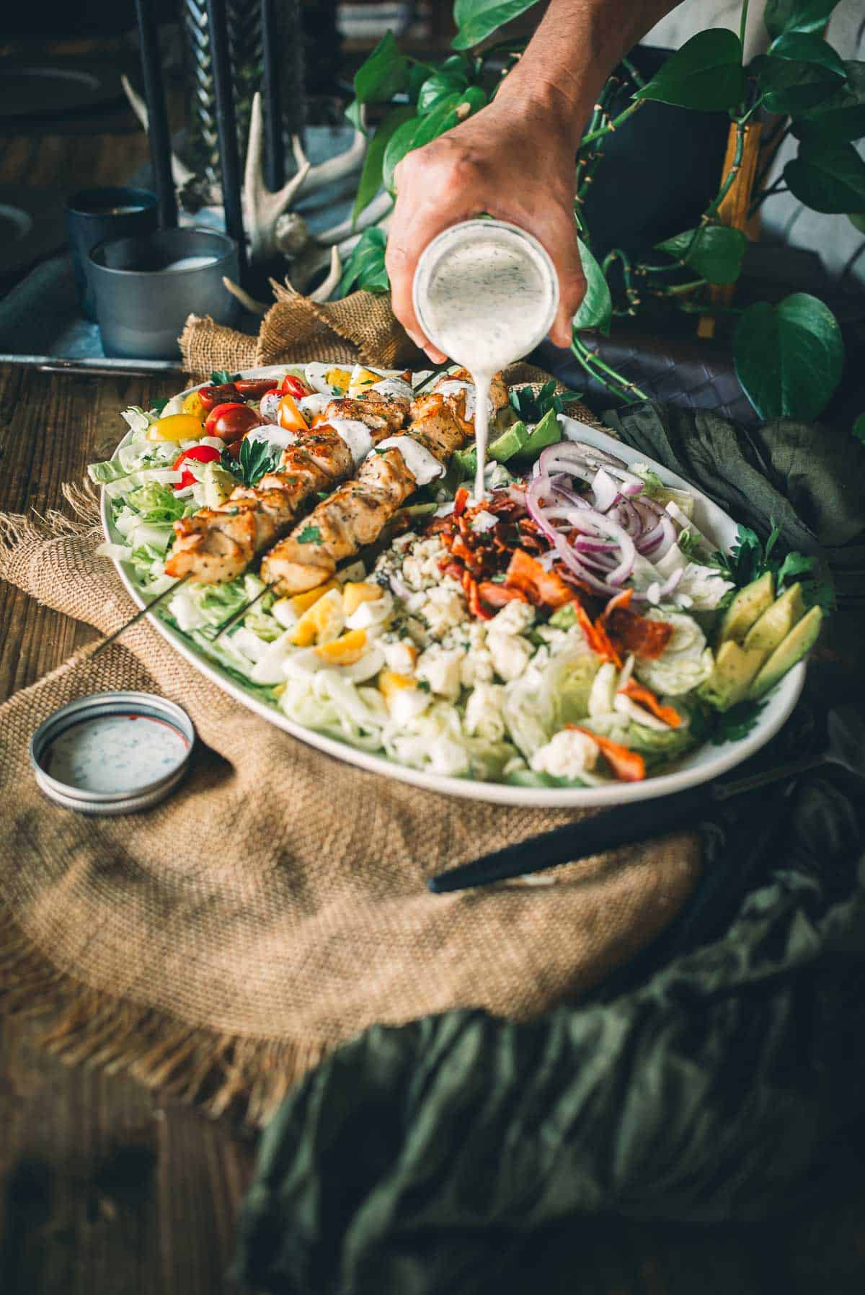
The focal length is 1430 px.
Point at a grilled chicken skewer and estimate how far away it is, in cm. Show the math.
Position in the image: (282, 491)
Endpoints: (167, 574), (398, 397)
Apparent span = √((398 − 167)² + (574 − 397)²) = 291 px
Actual span ≈ 14.9 cm
Depth = focal length × actual span ÷ apparent span = 1430 × 14.9 ÷ 291 = 73.2 cm
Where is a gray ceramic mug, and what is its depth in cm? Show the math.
Position in the image: (160, 289)
Endpoints: (99, 320), (236, 250)
Apparent span = √((236 − 99)² + (320 − 250)²) = 154 px
Actual span ≈ 10.0 cm
Depth = focal length × actual span ÷ apparent span = 1430 × 10.0 ÷ 154 = 92.9 cm
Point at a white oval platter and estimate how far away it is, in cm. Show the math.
Position in the image: (511, 794)
Endpoints: (148, 618), (791, 706)
Apparent span = √((791 − 148)² + (706 − 618)²) = 649 px
Actual span ≈ 27.6 cm
Depth = focal length × actual span ÷ apparent span = 1430 × 27.6 ÷ 649 = 60.8 cm
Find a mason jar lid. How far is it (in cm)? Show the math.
Position in the image: (112, 751)
Endpoints: (32, 767), (194, 737)
Apparent span = √((194 − 32)² + (767 − 737)²) = 165 px
Actual span ≈ 7.4 cm
Depth = focal length × actual span ÷ apparent span = 1430 × 7.4 ÷ 165 = 64.1 cm
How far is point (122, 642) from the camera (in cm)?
70.0
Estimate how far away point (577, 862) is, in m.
0.592
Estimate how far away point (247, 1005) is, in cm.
55.6
